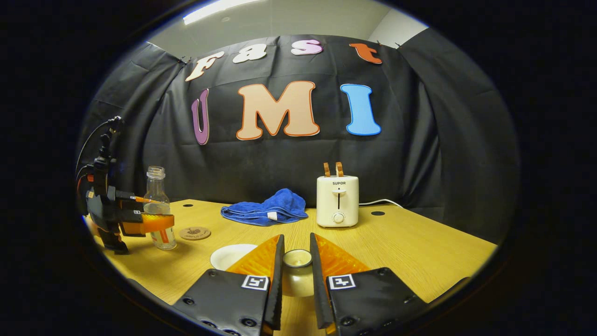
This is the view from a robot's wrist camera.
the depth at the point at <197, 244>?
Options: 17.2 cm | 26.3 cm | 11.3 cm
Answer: 26.3 cm
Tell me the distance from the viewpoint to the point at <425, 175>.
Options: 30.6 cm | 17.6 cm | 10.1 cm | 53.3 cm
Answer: 53.3 cm
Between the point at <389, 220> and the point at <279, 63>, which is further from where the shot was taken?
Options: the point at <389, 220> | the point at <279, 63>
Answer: the point at <279, 63>
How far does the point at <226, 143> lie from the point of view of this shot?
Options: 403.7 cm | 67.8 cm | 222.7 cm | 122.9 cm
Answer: 67.8 cm
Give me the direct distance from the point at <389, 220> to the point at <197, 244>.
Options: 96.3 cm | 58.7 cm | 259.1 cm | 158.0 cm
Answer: 58.7 cm
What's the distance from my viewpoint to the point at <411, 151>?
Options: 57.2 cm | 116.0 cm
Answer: 57.2 cm
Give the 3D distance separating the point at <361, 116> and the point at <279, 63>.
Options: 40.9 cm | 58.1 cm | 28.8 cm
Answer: 58.1 cm
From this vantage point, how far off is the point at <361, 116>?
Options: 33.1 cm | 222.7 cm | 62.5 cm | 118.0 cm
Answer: 62.5 cm
